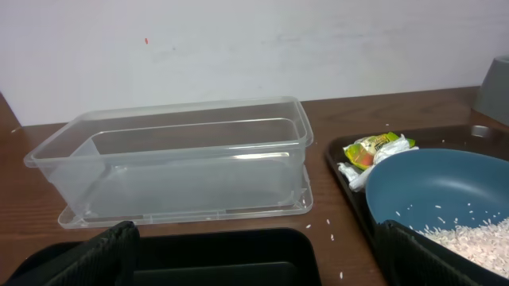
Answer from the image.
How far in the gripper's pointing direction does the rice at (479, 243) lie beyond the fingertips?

roughly 0.115 m

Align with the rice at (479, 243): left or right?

right

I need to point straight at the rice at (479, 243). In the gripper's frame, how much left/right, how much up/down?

0.224 m to the right, then 0.129 m down

